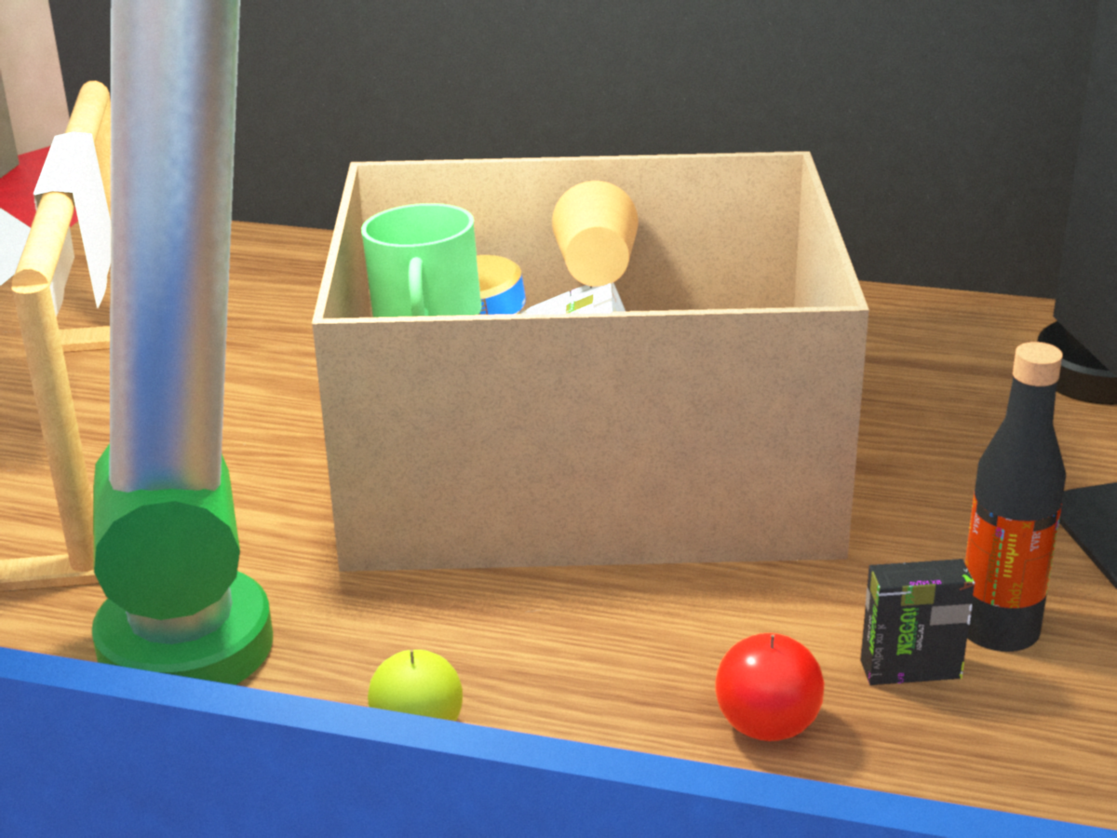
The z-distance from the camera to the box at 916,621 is 3.8 feet.
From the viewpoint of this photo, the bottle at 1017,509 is 3.8 feet away.
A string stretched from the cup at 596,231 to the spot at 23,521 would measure 1.7 feet.
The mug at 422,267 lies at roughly 4.3 feet from the camera.
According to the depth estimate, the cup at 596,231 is 4.5 feet from the camera.
